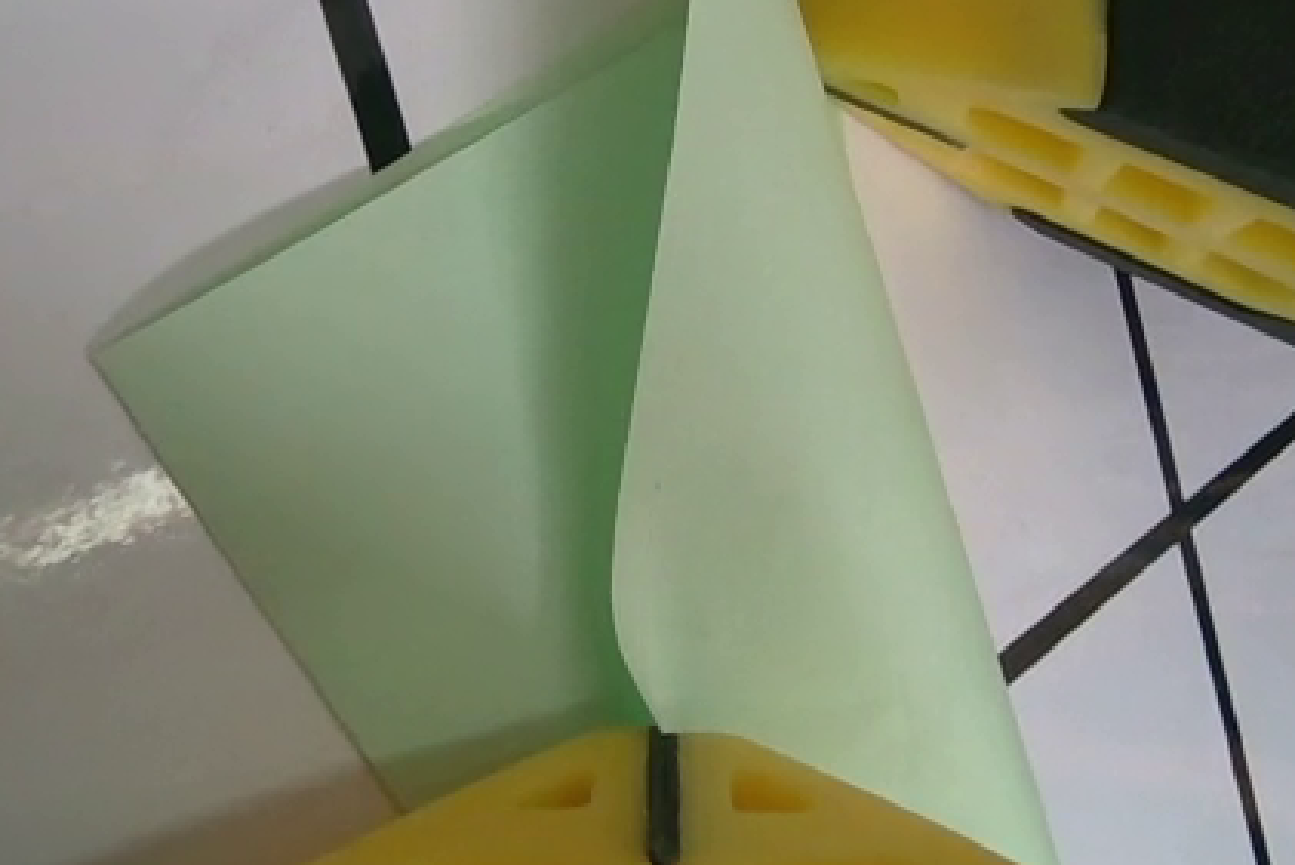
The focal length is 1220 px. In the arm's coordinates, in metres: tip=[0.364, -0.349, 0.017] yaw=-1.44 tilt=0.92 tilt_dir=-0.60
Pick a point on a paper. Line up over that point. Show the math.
Paper: at (552, 444)
Spot straight below the gripper: (610, 783)
Error right in the image ≈ -0.008 m
Error up in the image ≈ 0.027 m
Image right, in the arm's axes = (cos(yaw), sin(yaw)) = (cos(-1.44), sin(-1.44)) = (0.130, -0.991)
Image up, in the arm's axes = (-sin(yaw), cos(yaw)) = (0.991, 0.130)
Move = error right × image right + error up × image up = -0.008 × (0.130, -0.991) + 0.027 × (0.991, 0.130) = (0.026, 0.011) m
Target = tip + move = (0.364, -0.349) + (0.026, 0.011) = (0.390, -0.338) m
Distance to move = √(0.026² + 0.011²) = 0.028 m
Lined up already (within 0.02 m)? 0.028 ≥ 0.02, so no
